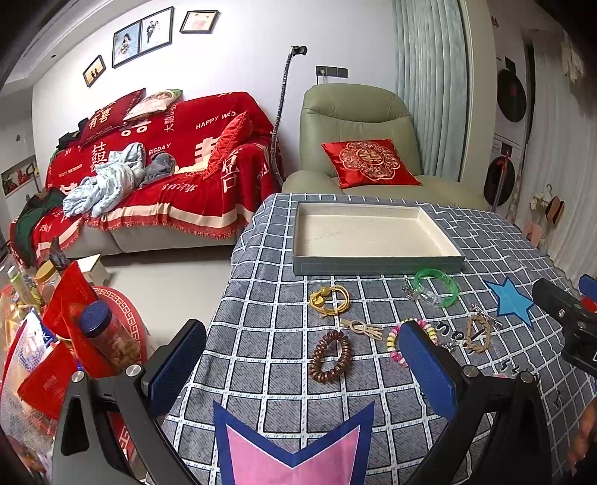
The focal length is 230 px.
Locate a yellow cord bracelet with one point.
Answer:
(330, 299)

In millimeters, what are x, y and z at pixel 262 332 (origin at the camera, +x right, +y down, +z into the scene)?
(-46, 92, 261)

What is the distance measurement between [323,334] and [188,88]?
2.023 meters

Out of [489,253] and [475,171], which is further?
[475,171]

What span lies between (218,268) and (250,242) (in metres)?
0.899

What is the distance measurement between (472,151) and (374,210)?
3.867 ft

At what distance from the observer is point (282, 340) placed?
0.251 m

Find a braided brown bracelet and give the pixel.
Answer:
[477,334]

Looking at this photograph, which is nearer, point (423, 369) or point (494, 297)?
point (423, 369)

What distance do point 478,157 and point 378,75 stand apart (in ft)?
3.445

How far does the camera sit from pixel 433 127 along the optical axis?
3.682 ft

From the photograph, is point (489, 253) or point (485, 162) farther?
point (485, 162)

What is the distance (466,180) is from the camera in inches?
44.82

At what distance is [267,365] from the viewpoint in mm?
223

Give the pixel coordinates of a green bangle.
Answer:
[436, 287]

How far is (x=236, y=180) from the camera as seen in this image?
0.921 metres

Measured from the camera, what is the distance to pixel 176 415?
16.3 cm

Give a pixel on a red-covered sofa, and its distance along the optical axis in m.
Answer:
[193, 197], 0.977 m

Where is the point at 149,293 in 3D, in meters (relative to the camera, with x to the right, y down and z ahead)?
(-0.837, 0.209, 1.059)

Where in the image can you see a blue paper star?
(509, 301)

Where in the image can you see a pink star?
[292,475]

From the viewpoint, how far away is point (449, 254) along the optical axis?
36.3 centimetres

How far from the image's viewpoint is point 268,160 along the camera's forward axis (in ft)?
3.161
